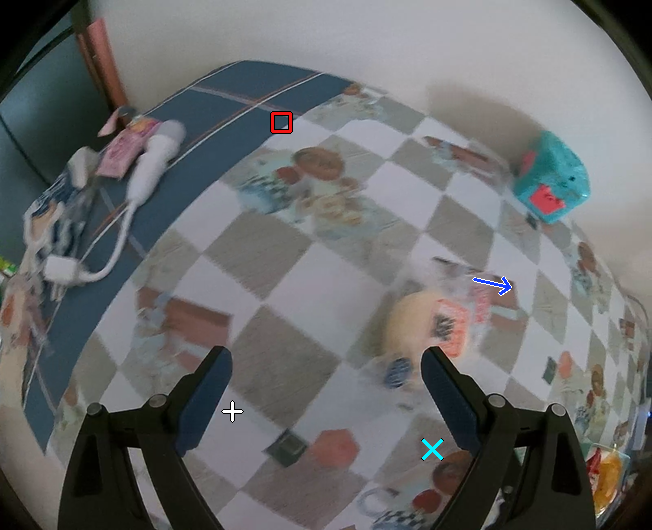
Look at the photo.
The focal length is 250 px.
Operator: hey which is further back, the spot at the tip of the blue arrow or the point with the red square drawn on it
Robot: point with the red square drawn on it
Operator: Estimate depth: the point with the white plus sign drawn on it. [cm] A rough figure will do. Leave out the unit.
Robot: 14
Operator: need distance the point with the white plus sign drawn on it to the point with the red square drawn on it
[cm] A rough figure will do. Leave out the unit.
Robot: 29
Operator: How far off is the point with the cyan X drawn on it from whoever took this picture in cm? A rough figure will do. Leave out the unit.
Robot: 14
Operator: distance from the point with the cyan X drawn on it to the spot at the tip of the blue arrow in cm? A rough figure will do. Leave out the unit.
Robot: 16
